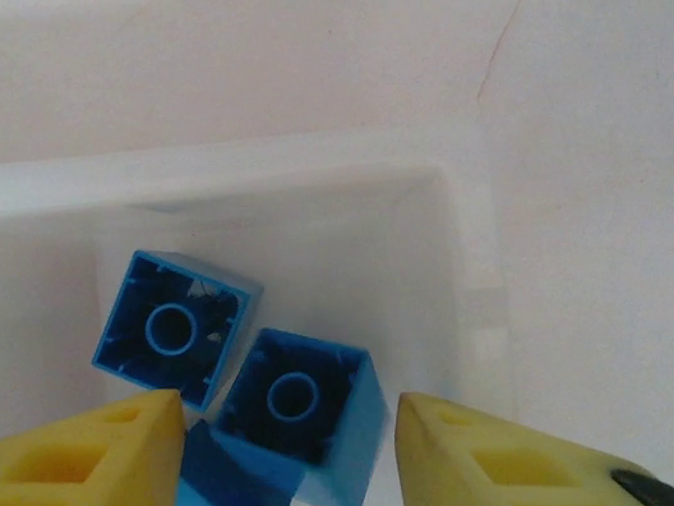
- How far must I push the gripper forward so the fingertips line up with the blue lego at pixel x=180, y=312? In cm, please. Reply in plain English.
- The axial distance from the jaws to the blue lego at pixel x=180, y=312 is 4.2 cm.
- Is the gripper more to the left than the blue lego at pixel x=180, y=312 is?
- No
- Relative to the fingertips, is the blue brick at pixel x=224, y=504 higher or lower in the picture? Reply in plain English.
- In the picture, the blue brick at pixel x=224, y=504 appears lower than the fingertips.
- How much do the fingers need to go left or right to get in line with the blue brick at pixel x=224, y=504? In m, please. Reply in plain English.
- The TCP must translate sideways to align with the blue brick at pixel x=224, y=504, by 0.015 m left.
